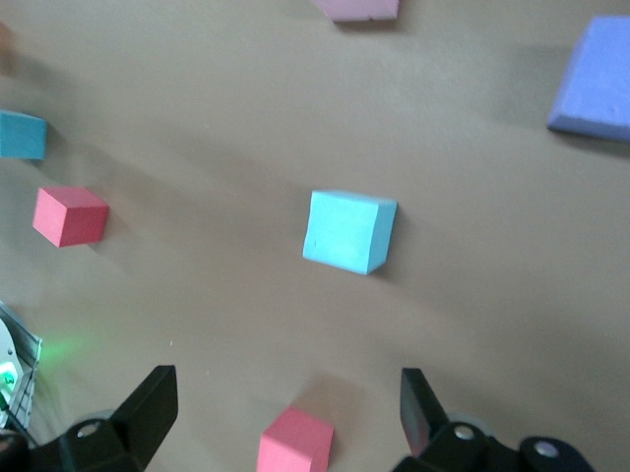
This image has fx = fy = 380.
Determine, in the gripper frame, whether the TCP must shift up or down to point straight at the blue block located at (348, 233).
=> Move the gripper up.
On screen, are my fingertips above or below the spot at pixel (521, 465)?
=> In the photo, the fingertips are above the spot at pixel (521, 465).
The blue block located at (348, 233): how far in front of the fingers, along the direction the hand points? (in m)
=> It's 0.158 m.
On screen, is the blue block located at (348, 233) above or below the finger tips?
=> In the picture, the blue block located at (348, 233) is above the finger tips.
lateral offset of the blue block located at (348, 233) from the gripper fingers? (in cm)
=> Should be 3.8 cm right.
